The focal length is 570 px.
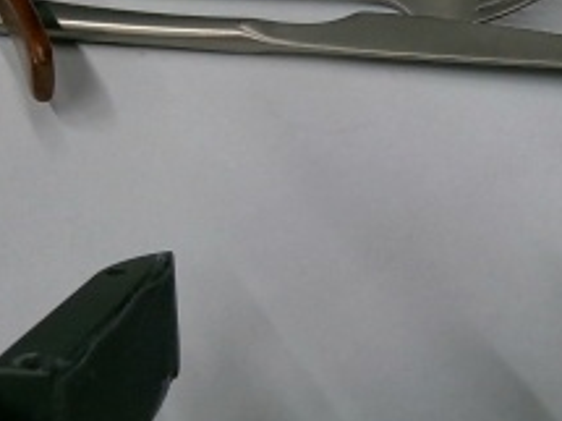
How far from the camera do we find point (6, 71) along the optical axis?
0.597 feet

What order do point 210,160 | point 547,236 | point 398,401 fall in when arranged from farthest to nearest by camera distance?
point 210,160 → point 547,236 → point 398,401

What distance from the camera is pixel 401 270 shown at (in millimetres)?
127

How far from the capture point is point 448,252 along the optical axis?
0.424 ft

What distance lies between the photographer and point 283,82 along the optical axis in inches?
6.70

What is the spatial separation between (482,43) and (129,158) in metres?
0.106

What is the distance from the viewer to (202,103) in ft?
0.548

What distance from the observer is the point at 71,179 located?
15.3cm

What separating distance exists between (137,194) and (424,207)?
0.237ft

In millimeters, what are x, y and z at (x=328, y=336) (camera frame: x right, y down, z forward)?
(10, 27, 119)

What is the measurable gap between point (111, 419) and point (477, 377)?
2.89 inches

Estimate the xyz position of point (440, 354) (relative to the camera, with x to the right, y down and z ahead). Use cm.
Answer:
(3.3, 3.0, 11.4)

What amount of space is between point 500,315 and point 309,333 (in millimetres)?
42

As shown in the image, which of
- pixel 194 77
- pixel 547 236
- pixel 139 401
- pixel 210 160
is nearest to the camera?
pixel 139 401

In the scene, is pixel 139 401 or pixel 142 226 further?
pixel 142 226

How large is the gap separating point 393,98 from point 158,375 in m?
0.110

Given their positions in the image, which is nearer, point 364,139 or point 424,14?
point 364,139

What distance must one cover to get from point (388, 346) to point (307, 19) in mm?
113

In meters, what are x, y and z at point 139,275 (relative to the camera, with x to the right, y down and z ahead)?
(-0.020, 0.009, 0.082)

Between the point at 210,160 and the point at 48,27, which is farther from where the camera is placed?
the point at 48,27

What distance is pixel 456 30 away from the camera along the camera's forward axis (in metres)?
0.170

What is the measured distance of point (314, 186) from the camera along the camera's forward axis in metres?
0.145

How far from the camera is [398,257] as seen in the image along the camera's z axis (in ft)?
0.425
